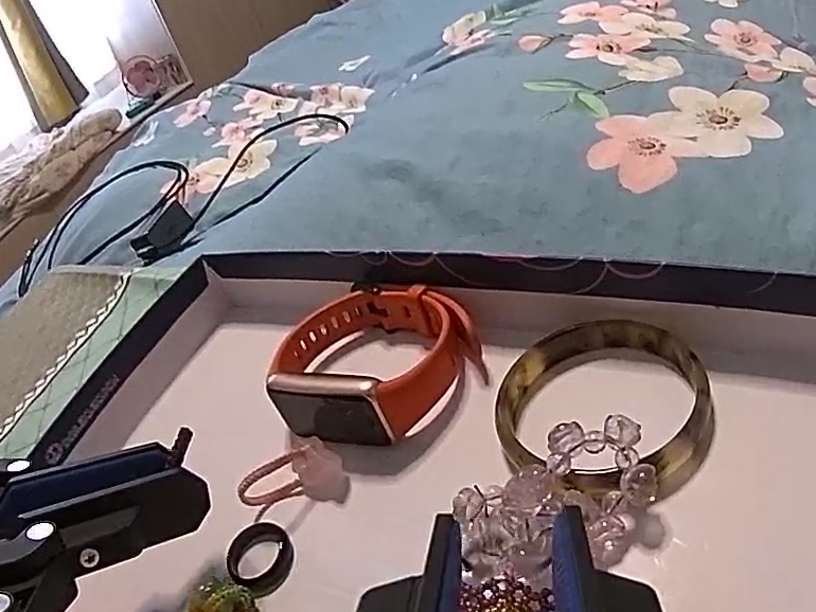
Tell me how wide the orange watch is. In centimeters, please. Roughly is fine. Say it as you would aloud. Seven centimetres.
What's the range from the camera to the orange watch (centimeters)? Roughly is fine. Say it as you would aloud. Nineteen centimetres.
